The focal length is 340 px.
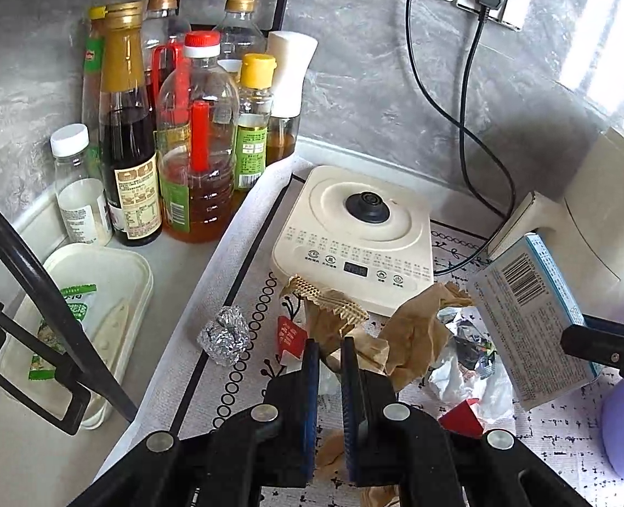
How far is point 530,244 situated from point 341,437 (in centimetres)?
18.8

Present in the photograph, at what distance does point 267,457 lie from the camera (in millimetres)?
67

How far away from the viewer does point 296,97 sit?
14.67 inches

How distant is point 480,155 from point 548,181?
0.123 metres

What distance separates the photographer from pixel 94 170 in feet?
0.894

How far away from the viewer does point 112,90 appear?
0.739 ft

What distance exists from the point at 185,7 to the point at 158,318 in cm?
40.4

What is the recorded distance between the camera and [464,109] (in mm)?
375

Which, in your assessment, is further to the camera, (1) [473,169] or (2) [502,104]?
(1) [473,169]

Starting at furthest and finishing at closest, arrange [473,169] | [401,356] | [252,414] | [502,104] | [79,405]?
[473,169]
[502,104]
[79,405]
[401,356]
[252,414]

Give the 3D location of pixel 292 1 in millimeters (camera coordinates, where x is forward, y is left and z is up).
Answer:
(338, 28, 318)

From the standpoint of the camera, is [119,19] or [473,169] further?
[473,169]

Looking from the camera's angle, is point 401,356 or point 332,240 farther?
point 332,240

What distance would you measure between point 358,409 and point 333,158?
1.404 ft

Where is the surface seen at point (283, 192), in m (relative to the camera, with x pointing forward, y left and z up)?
(0.447, 0.039, 0.082)

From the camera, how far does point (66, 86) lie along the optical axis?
0.253 metres

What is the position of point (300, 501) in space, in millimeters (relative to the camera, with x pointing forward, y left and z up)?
(193, 10, -176)

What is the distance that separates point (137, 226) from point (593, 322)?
15.72 inches

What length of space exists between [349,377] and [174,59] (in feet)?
1.164

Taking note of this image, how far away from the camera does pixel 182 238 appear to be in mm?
350

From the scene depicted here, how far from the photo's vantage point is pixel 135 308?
26.5cm

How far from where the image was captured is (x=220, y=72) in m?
0.259

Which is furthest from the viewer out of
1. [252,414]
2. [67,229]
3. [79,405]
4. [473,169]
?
[473,169]
